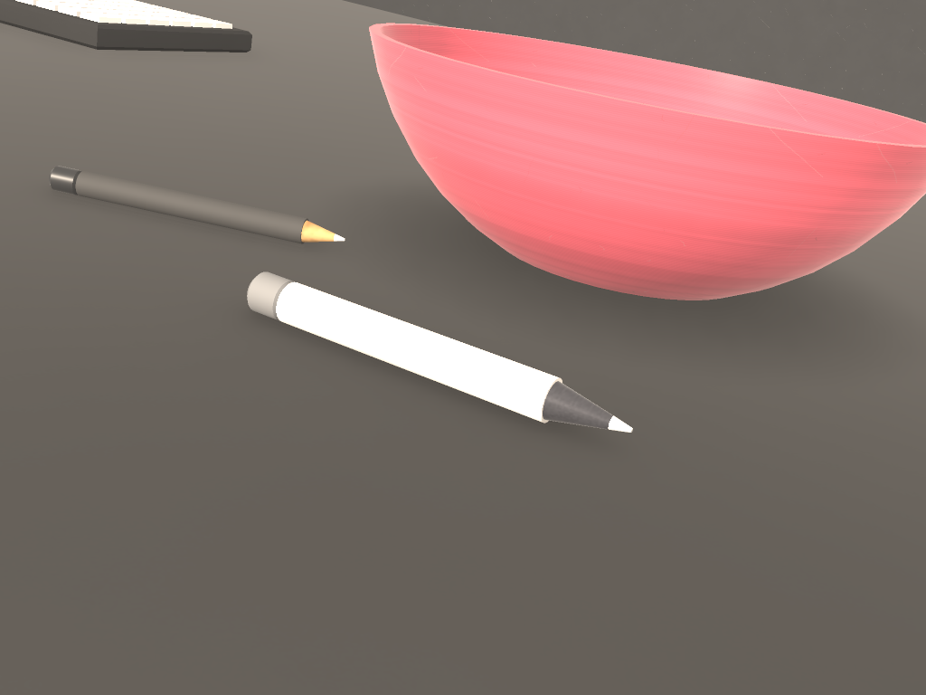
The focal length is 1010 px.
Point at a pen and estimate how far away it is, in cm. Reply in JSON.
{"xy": [427, 353], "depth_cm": 21.0}
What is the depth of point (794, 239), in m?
0.264
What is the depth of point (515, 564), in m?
0.154
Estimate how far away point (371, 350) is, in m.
0.217
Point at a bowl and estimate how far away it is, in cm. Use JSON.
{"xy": [645, 162], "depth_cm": 24.4}
